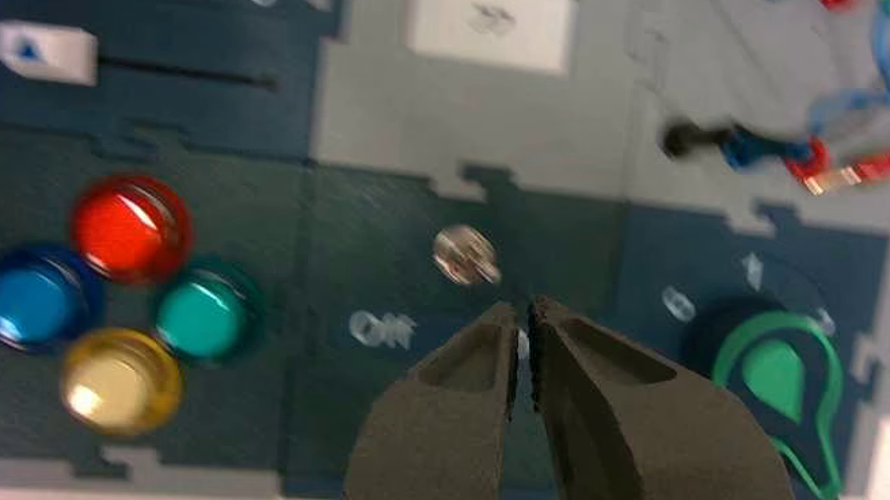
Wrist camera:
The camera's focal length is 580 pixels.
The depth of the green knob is eighteen centimetres.
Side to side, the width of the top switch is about two centimetres.
